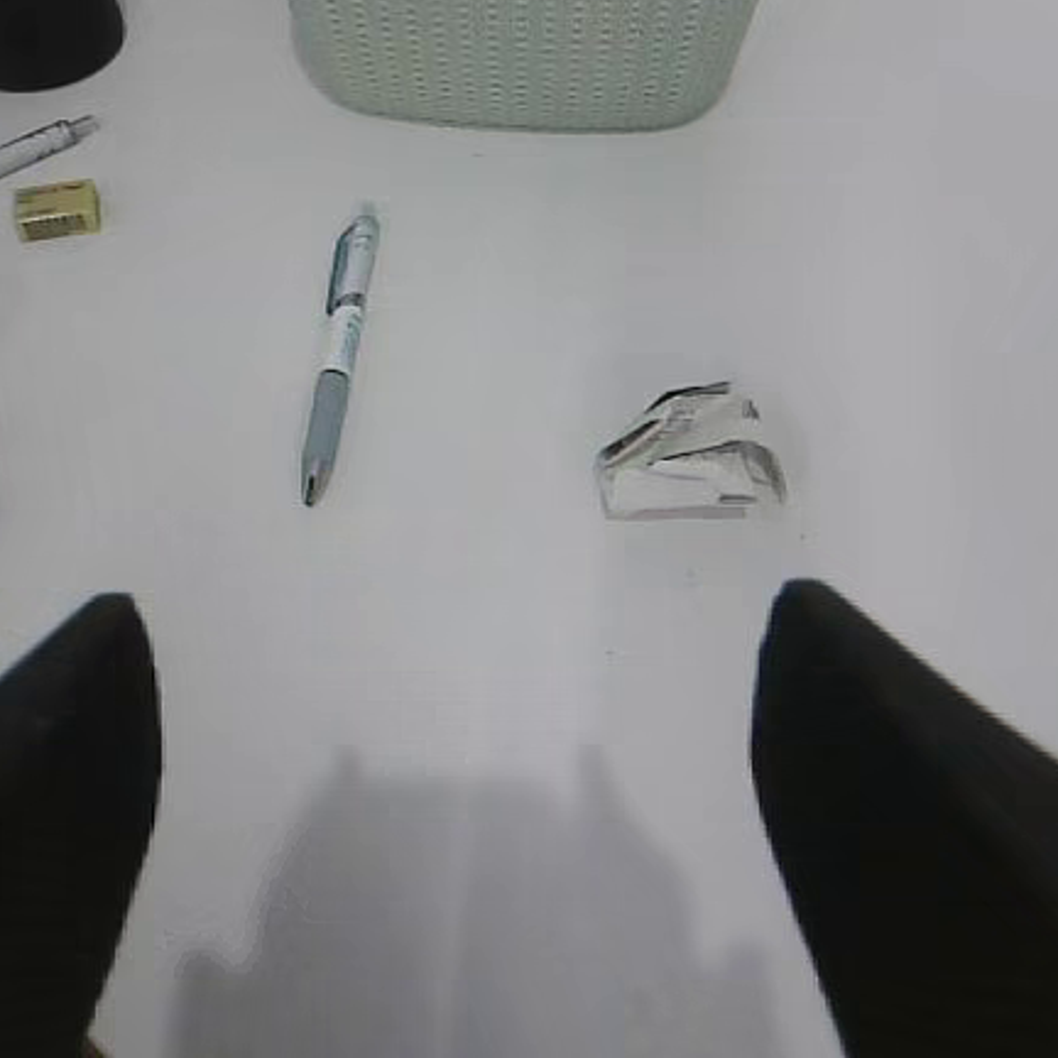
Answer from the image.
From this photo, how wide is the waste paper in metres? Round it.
0.06

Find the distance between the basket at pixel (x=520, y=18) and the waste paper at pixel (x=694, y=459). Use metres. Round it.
0.19

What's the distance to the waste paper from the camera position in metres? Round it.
0.40

